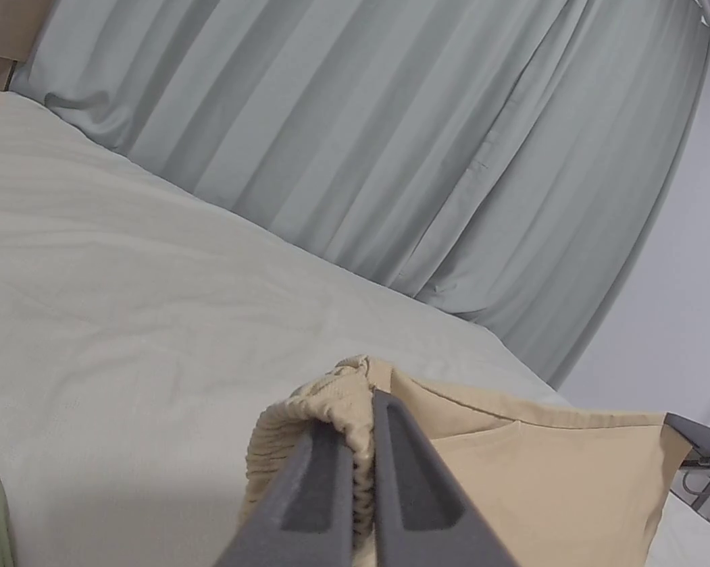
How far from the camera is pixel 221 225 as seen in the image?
2.716ft

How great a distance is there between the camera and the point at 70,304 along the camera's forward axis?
1.007ft

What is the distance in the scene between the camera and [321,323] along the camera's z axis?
66.7cm

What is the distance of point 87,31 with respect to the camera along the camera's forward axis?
59.6cm

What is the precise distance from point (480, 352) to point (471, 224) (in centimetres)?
51.4

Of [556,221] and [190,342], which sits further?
[556,221]

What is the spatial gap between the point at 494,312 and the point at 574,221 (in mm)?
565

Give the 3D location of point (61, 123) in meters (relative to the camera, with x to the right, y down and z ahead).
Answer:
(-0.748, -0.366, 0.657)

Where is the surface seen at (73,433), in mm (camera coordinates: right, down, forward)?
(-205, 120, 213)

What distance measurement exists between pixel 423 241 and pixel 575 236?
2.801 feet

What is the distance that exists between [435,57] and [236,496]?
3.874 feet

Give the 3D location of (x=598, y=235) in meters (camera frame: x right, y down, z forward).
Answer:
(1.235, -0.201, 1.549)

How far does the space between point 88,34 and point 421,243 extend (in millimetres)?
1217

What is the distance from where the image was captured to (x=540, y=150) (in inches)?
48.39

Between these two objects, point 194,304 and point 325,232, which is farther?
point 325,232

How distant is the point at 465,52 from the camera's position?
3.259 feet

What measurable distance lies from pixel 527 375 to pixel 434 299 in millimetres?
455

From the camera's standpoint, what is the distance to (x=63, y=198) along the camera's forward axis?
44.2 centimetres

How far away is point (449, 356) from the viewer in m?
0.916

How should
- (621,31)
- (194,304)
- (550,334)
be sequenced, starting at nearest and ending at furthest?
1. (194,304)
2. (621,31)
3. (550,334)

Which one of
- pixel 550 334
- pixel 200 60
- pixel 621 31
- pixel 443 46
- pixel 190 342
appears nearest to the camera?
pixel 190 342

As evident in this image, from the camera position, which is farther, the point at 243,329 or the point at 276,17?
the point at 276,17

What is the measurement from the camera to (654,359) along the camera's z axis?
1550mm
